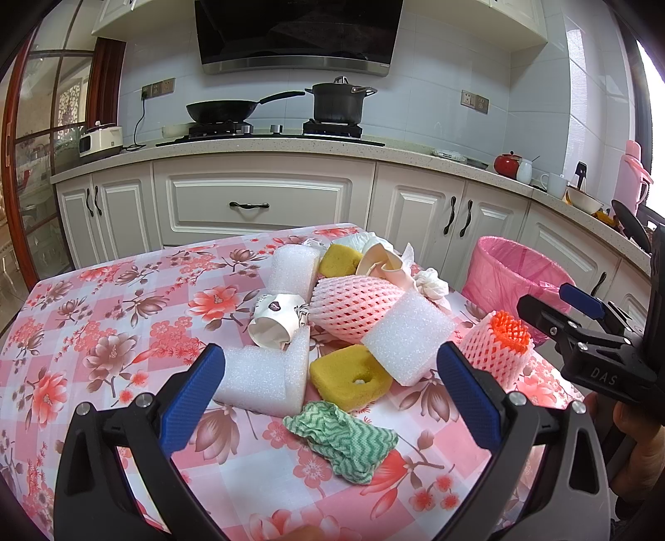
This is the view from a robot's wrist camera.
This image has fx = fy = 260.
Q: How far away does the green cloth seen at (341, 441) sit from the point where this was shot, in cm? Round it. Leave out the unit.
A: 15
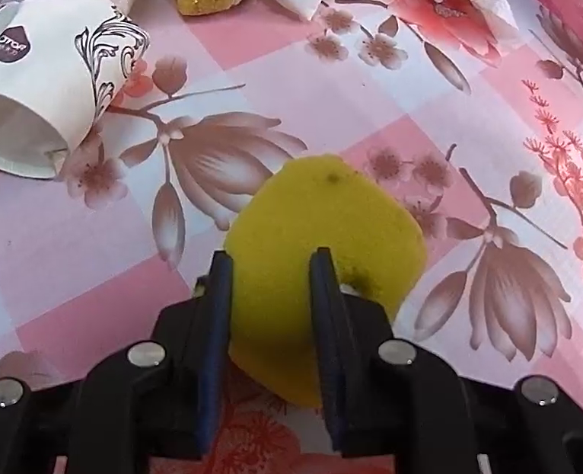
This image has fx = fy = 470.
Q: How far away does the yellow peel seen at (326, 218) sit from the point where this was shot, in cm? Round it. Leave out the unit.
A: 13
